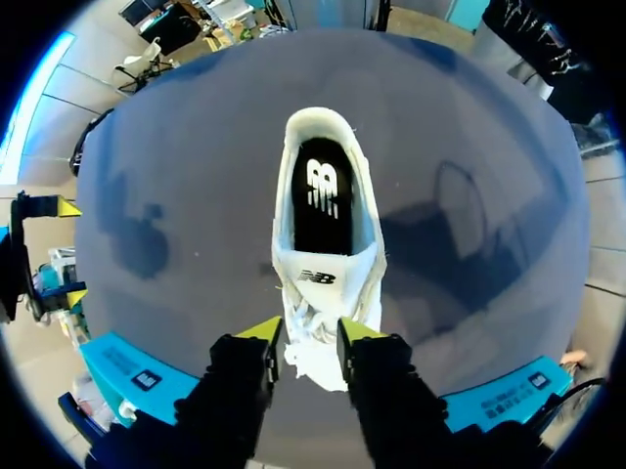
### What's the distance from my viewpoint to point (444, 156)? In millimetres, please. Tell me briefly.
The depth of point (444, 156) is 215 millimetres.

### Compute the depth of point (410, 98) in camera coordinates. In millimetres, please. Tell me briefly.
The depth of point (410, 98) is 216 millimetres.

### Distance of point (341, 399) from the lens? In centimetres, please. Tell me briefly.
Measured from the camera, point (341, 399) is 24.6 centimetres away.

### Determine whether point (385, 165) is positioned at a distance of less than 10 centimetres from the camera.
Nope

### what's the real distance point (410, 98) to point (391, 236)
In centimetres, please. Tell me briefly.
Going straight from point (410, 98) to point (391, 236) covers 20.1 centimetres.

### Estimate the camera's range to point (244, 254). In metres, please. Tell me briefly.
The range from the camera to point (244, 254) is 0.255 metres.

